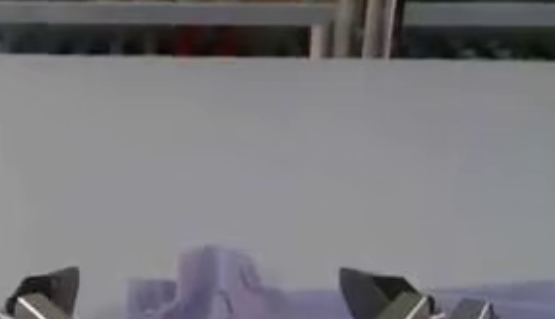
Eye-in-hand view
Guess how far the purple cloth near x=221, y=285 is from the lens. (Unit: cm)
I'd estimate 30.0 cm.
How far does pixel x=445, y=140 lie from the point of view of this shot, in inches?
The camera is 18.6 in from pixel x=445, y=140.
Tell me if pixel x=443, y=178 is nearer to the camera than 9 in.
Nope.
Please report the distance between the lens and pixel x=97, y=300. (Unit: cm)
Around 29.2 cm.
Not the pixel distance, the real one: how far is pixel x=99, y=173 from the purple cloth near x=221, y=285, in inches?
I get 5.4 in.
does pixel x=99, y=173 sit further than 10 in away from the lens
Yep.
